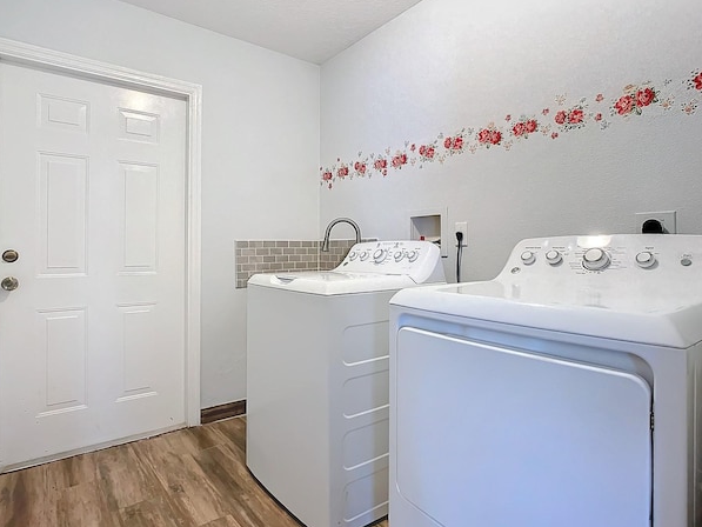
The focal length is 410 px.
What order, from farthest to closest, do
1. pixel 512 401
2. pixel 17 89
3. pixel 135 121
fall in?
pixel 135 121
pixel 17 89
pixel 512 401

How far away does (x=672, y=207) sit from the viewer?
1263 mm

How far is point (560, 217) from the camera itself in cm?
152

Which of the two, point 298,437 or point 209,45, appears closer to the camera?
point 298,437

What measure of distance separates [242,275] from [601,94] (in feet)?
6.39

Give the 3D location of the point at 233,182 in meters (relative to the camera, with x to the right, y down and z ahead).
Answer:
(-0.70, -0.48, 2.39)

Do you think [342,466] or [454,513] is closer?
[454,513]

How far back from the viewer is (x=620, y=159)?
137 cm

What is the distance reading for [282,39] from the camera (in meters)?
2.39

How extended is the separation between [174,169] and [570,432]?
219 centimetres

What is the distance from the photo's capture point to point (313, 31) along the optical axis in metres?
2.30

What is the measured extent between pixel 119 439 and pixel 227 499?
0.84m

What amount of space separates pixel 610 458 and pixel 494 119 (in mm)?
1383

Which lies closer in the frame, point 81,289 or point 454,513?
point 454,513

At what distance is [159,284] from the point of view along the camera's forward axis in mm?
2210

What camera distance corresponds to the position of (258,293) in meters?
1.68

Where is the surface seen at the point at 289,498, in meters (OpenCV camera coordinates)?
(-0.23, 0.88, 1.54)

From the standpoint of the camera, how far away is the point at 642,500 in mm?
696

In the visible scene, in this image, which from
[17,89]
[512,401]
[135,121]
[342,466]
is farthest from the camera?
[135,121]

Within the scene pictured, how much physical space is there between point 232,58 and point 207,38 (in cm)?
16

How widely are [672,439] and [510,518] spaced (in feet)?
1.24

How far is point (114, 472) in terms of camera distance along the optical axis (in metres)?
1.82

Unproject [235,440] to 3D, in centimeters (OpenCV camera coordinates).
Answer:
(-60, 92, 213)
